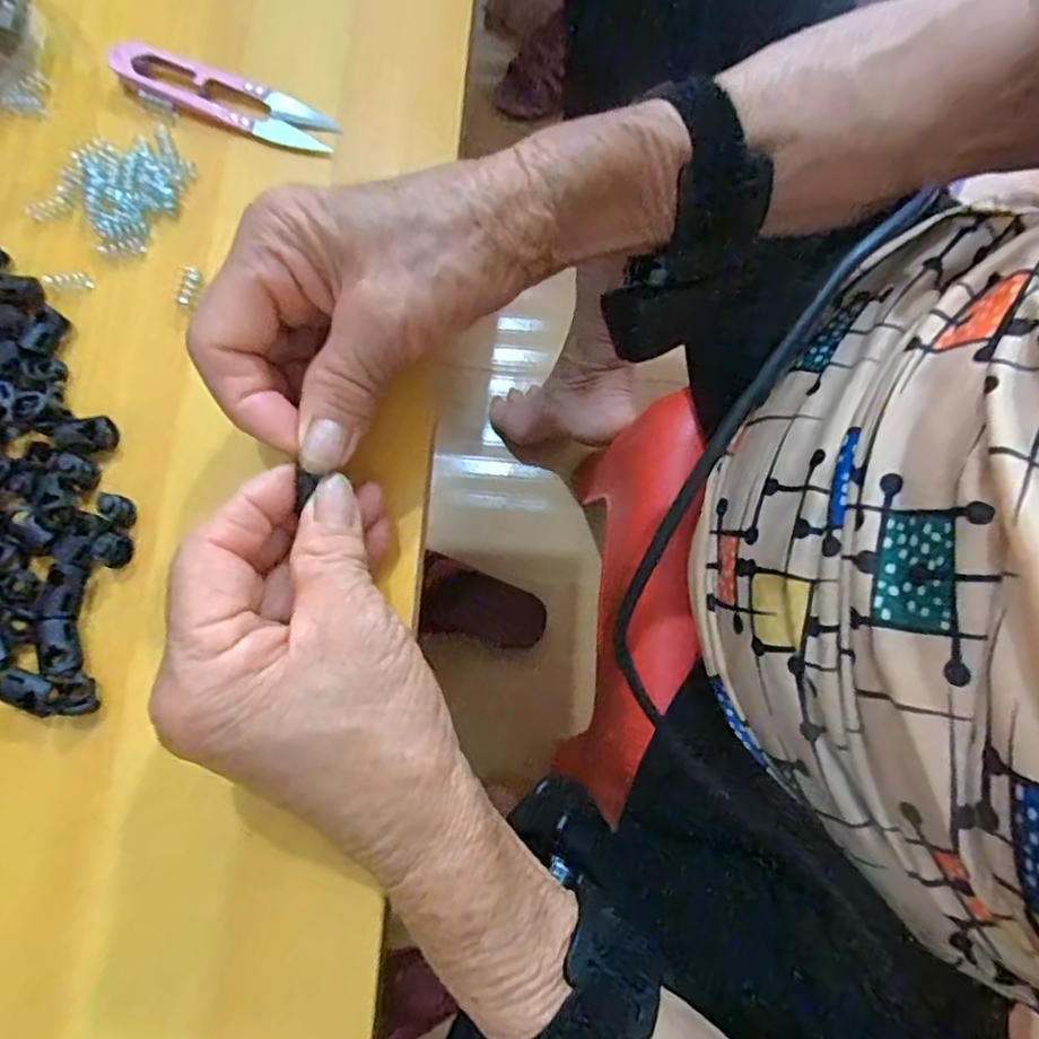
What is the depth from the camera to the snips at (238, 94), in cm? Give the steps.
Edges: (109, 51), (337, 134)
True span across the view ~ 10.5 cm
Span in the image = sqrt((337 - 109)**2 + (134 - 51)**2) = 243 px
Focal length ~ 660 px
Distance = focal length * true span / span in the image = 660 * 10.5 / 243 = 28.5 cm
